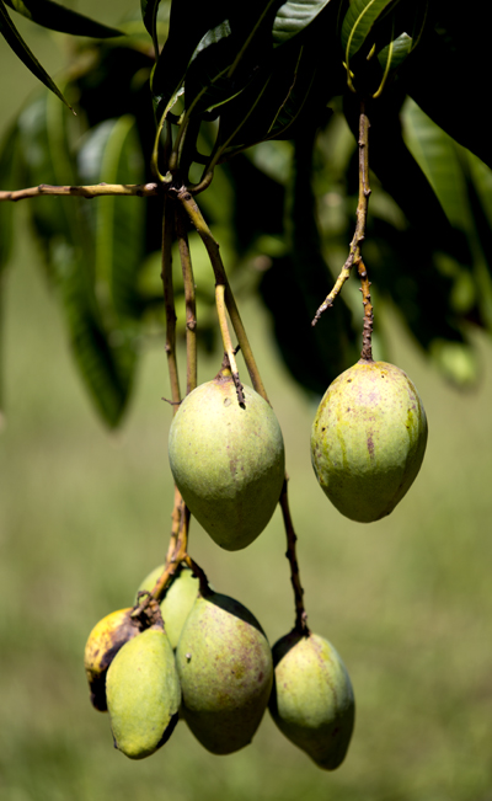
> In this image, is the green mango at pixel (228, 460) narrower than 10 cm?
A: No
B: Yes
B: Yes
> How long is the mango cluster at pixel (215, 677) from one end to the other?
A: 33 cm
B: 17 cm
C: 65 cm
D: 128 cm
B: 17 cm
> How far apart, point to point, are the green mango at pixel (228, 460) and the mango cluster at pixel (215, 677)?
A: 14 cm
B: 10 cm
A: 14 cm
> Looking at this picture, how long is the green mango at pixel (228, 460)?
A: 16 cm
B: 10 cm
B: 10 cm
